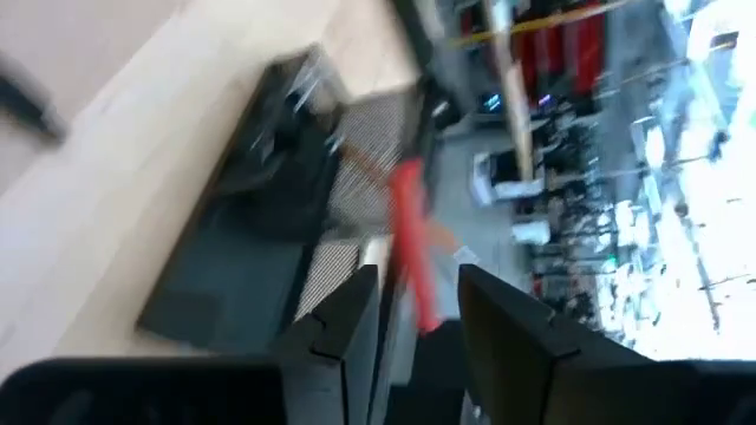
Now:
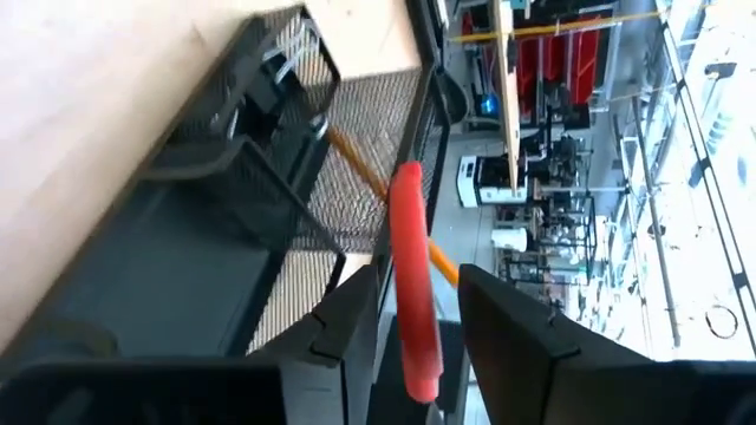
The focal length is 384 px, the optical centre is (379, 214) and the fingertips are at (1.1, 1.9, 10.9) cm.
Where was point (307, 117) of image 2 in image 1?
[321, 139]
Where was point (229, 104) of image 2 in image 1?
[262, 134]
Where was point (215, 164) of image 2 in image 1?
[256, 183]
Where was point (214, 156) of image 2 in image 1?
[255, 177]
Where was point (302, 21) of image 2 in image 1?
[313, 62]
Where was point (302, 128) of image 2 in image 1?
[318, 147]
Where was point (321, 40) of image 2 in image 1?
[329, 75]
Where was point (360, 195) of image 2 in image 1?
[371, 195]
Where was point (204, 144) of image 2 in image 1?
[248, 166]
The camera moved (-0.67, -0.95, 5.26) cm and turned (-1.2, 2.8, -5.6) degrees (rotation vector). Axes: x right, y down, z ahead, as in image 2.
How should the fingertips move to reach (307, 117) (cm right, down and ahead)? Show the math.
Match in image 1: (321, 139)
Lens distortion: small
With the camera's turn undone = (321, 139) rotated by (1.2, -2.8, 5.6) degrees = (309, 124)
Parallax in y = 124 - 117 = 7 px, too small to triangulate
Estimated depth ≈ 23.2 cm
Right of the camera = (x - centre x) × depth / focal length = (307 - 379) × 23.2 / 384 = -4.3 cm
Down from the camera = (y - centre y) × depth / focal length = (117 - 214) × 23.2 / 384 = -5.9 cm
Offset = (right, down, depth) - fingertips = (-4.3, -5.9, 23.2) - (1.1, 1.9, 10.9) = (-5.4, -7.8, 12.3) cm
Between the fingers? no
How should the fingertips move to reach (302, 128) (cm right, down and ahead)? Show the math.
Match in image 1: (318, 147)
Lens distortion: small
With the camera's turn undone = (318, 147) rotated by (1.2, -2.8, 5.6) degrees = (306, 131)
Parallax in x = 306 - 302 = 4 px, too small to triangulate
Estimated depth ≈ 22.7 cm
Right of the camera = (x - centre x) × depth / focal length = (302 - 379) × 22.7 / 384 = -4.6 cm
Down from the camera = (y - centre y) × depth / focal length = (128 - 214) × 22.7 / 384 = -5.1 cm
Offset = (right, down, depth) - fingertips = (-4.6, -5.1, 22.7) - (1.1, 1.9, 10.9) = (-5.7, -7.0, 11.8) cm
Between the fingers? no
